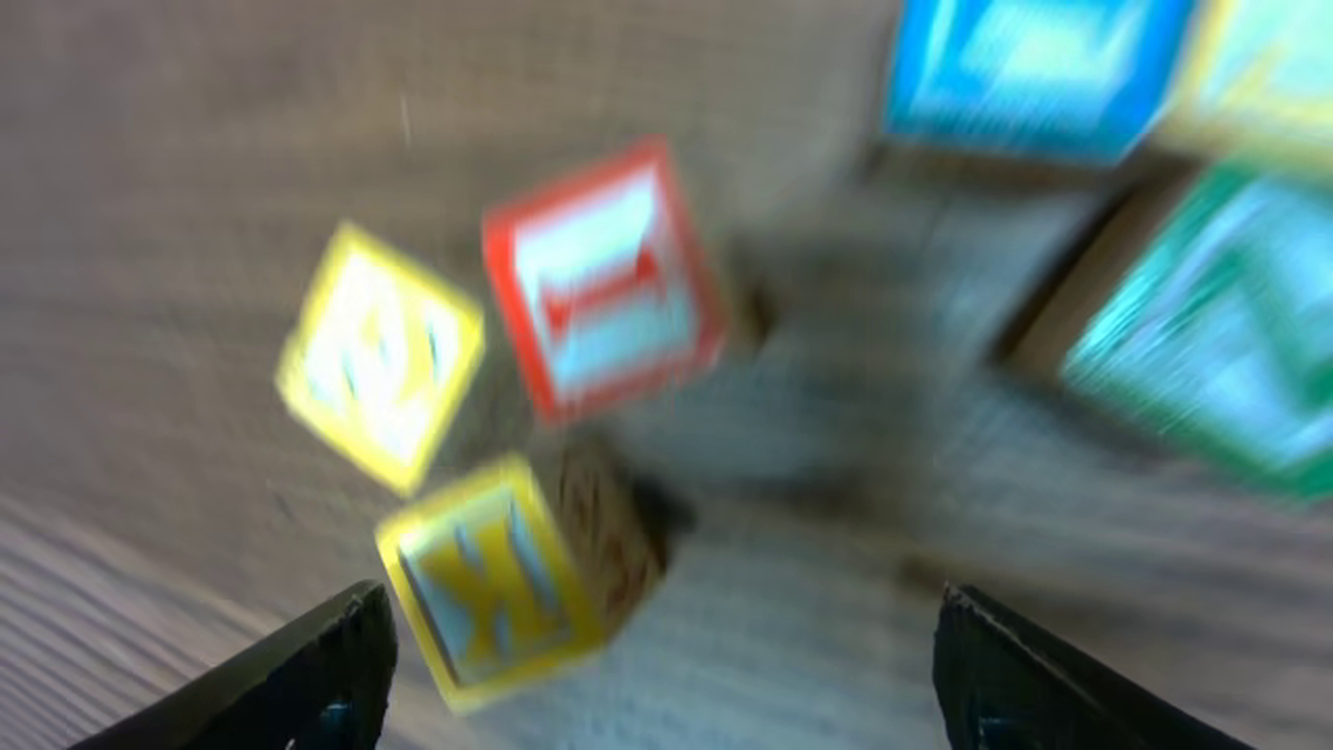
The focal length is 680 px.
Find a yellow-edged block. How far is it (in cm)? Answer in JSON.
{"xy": [386, 344], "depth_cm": 10.5}
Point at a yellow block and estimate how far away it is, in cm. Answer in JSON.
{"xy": [1246, 113], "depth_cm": 7.4}
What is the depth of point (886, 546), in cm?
11.4
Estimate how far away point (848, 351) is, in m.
0.115
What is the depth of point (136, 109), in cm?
15.7
